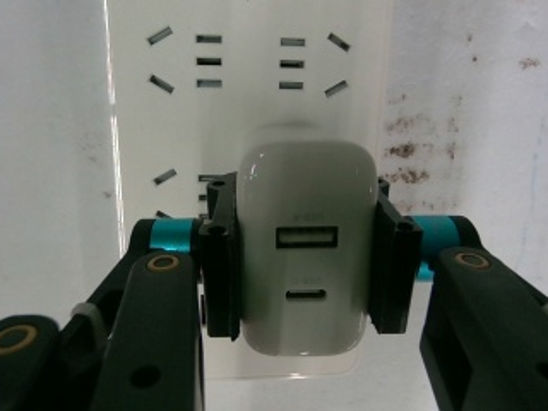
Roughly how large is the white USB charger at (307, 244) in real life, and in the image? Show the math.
True span: about 5.4 cm
Opposite edges: (307, 141), (307, 355)
Apparent span = 355 - 141 = 214 px
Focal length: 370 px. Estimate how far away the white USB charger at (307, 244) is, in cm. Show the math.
Distance from the camera = focal length * true span / apparent span = 370 * 5.4 / 214 = 9.3 cm
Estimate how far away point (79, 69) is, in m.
0.136
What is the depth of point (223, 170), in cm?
12.0
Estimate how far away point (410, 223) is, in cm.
8.4
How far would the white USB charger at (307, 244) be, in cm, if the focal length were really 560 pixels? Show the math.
Distance from the camera = focal length * true span / apparent span = 560 * 5.4 / 214 = 14.1 cm
